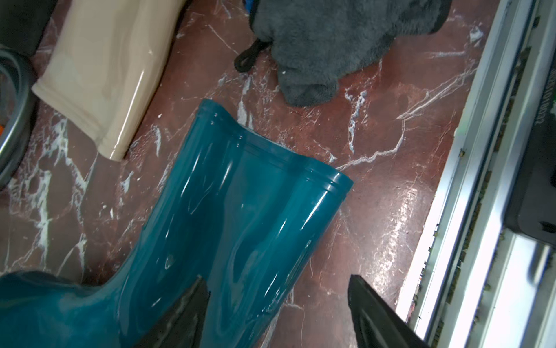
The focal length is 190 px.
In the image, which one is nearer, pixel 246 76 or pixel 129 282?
pixel 129 282

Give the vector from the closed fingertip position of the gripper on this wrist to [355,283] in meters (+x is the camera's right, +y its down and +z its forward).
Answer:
(0.035, -0.004, -0.008)

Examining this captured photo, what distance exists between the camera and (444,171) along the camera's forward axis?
166 mm

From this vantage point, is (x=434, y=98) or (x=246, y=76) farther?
(x=246, y=76)

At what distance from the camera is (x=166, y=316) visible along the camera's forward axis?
69 millimetres

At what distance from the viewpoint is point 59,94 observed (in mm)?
251

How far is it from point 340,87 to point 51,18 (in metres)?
0.45

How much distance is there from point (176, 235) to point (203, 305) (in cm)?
9.9

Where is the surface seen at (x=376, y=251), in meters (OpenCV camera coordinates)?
(0.087, 0.064, 0.169)

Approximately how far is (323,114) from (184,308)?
178mm

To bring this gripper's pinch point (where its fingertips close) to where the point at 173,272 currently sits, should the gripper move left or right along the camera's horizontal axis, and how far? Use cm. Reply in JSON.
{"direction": "left", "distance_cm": 9.3}

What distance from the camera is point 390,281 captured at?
0.16 metres

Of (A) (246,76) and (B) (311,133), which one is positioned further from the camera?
(A) (246,76)

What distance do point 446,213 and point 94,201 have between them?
0.38 m

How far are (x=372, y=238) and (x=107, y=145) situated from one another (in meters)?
0.29

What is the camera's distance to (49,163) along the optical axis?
267 mm

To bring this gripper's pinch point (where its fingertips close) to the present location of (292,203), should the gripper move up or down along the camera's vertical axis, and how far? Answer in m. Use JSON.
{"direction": "up", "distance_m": 0.027}

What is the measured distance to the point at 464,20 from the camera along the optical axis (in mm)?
175

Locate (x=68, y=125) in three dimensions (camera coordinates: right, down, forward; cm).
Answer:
(-28.7, -6.2, 26.7)

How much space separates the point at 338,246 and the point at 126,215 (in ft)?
0.79

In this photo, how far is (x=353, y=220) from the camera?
0.18 m

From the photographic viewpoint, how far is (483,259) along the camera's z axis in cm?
15.4

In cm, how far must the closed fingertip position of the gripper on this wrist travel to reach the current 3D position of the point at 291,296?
10.3

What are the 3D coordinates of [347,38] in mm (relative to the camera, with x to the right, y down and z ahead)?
(50, -90, 138)

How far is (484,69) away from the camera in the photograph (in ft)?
0.55
